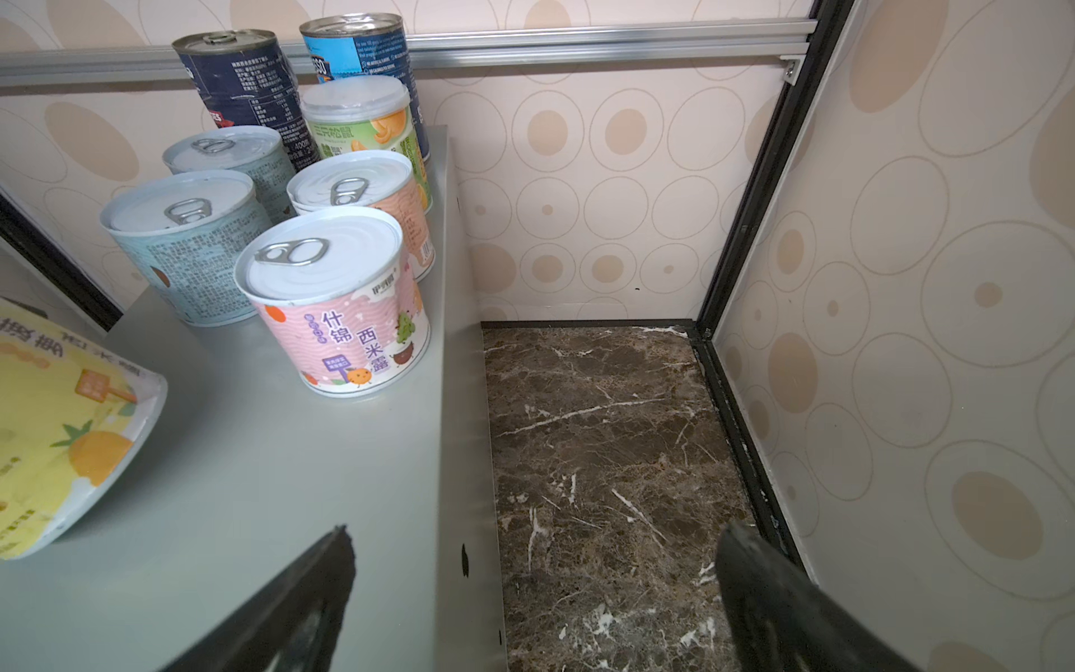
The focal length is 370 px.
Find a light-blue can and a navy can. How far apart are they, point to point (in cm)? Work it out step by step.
Light-blue can: pixel (185, 222), depth ≈ 20.6 cm
Navy can: pixel (237, 64), depth ≈ 29.4 cm
Gap across the image ≈ 14.7 cm
Depth gap = 29.4 − 20.6 = 8.8 cm
Distance = √(gap across the image² + depth gap²) = √(14.7² + 8.8²) = 17.1 cm
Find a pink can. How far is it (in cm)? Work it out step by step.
Position in the image: (322, 274)
Edges: (293, 218), (401, 375)
Apparent size = √((401 − 293)² + (375 − 218)²) = 191 px
True size ≈ 9.5 cm
Depth = focal length × true size / apparent size = 370 × 9.5 / 191 = 18.4 cm
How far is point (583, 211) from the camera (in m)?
0.618
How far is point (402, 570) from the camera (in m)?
0.142
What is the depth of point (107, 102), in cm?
51.6
